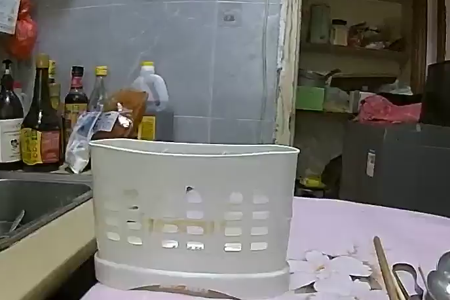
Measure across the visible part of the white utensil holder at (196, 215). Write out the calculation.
True size ≈ 17.7 cm
Edges: (95, 217), (290, 223)
Size in the image = sqrt((290 - 95)^2 + (223 - 217)^2) = 195 px
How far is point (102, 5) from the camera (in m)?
0.918
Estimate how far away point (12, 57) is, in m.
0.887
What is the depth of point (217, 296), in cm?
34.5
